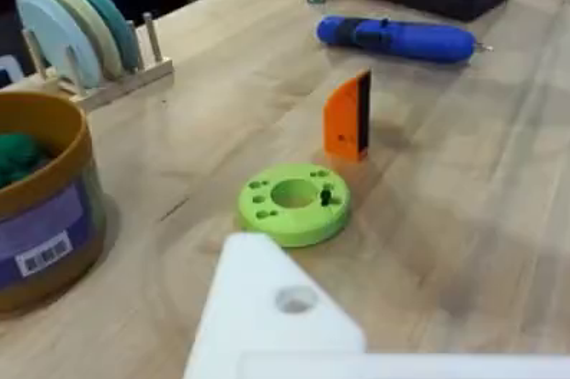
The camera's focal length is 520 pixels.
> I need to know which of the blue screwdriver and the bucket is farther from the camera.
blue screwdriver
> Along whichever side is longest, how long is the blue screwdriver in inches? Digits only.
9.3
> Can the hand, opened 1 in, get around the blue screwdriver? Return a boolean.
false
